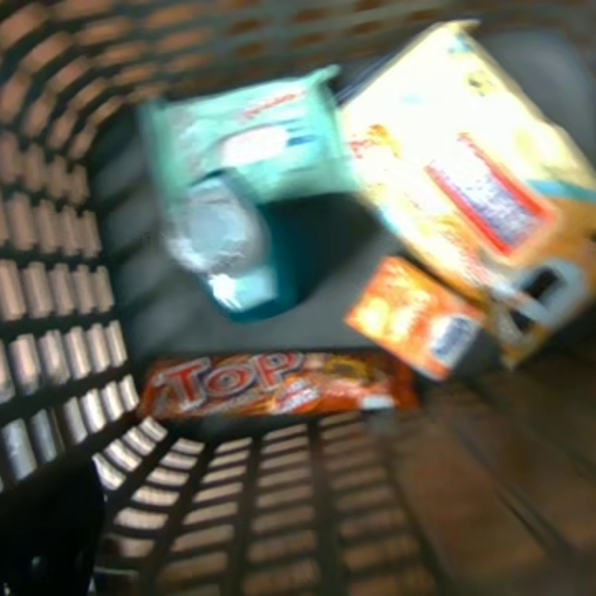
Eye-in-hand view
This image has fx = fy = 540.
From the orange packet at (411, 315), is the gripper toward the right or left edge of the image?
Answer:
left
is the mint-green pack down or up from the orange packet in the frame
Answer:
up
Which horizontal direction does the orange packet take toward the mint-green pack in this image, right or left?
Answer:
left
Would going 10 cm forward leave the gripper's fingertips short of the orange packet? Answer yes or no.
Answer:
Yes.
